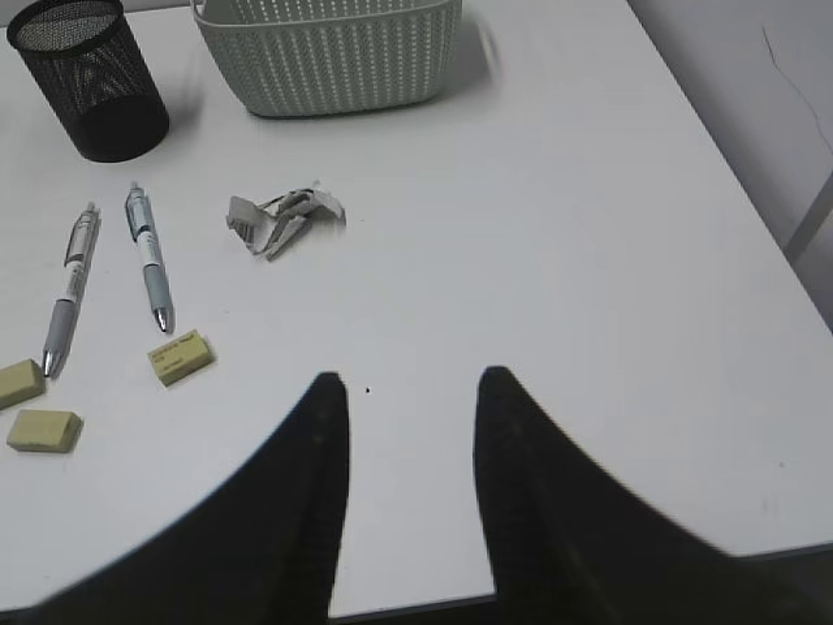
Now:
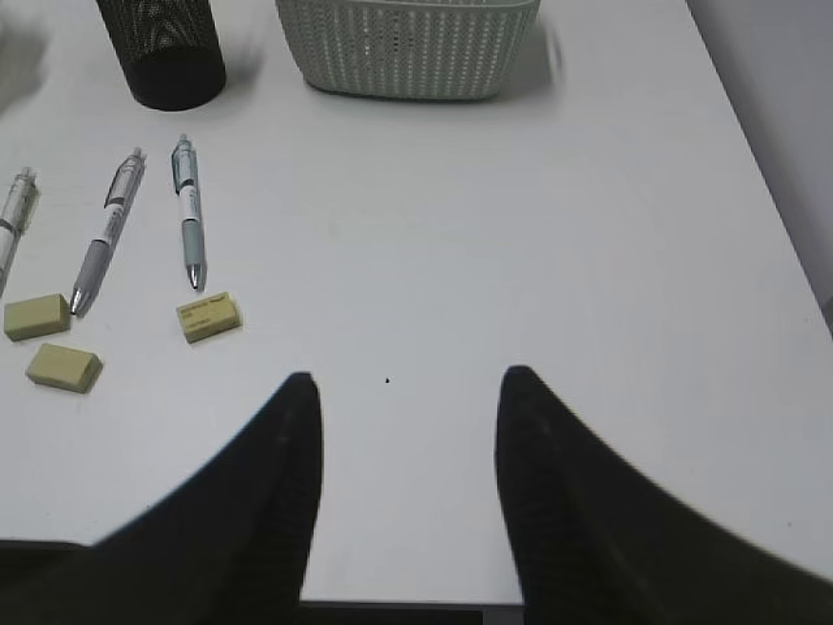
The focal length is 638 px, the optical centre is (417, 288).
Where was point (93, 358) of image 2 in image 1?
[72, 417]
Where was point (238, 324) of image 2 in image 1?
[212, 360]
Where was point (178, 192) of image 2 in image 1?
[136, 239]
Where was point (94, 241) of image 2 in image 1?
[58, 301]
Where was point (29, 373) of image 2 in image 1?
[10, 441]
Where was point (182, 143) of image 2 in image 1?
[134, 191]
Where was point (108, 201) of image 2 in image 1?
[68, 259]
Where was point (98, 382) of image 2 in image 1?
[79, 440]
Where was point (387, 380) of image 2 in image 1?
[367, 390]
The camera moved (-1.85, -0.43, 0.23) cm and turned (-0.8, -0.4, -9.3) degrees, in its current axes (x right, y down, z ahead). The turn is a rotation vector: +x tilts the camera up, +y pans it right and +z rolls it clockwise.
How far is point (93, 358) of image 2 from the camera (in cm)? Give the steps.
In image 1: (72, 417)
Lens distortion: small
With the camera's turn undone = (72, 417) rotated by (0.8, 0.4, 9.3) degrees = (63, 351)
Shift in x = 63 - 93 = -30 px
Pixels from centre = 63 - 417 = -354 px
Depth = (focal length · move right - pixels from centre · move ahead) / shift = (638 · (-1.85) - (-354) · 0.23) / (-30) = (-1180.3 - (-81.42)) / (-30) = -1098.88 / (-30) = 36.6 cm
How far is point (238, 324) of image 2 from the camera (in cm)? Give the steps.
In image 1: (212, 360)
Lens distortion: small
With the camera's turn undone = (212, 360) rotated by (0.8, 0.4, 9.3) degrees = (209, 317)
Shift in x = 209 - 238 = -29 px
Pixels from centre = 209 - 417 = -208 px
Depth = (focal length · move right - pixels from centre · move ahead) / shift = (638 · (-1.85) - (-208) · 0.23) / (-29) = (-1180.3 - (-47.84)) / (-29) = -1132.46 / (-29) = 39.1 cm
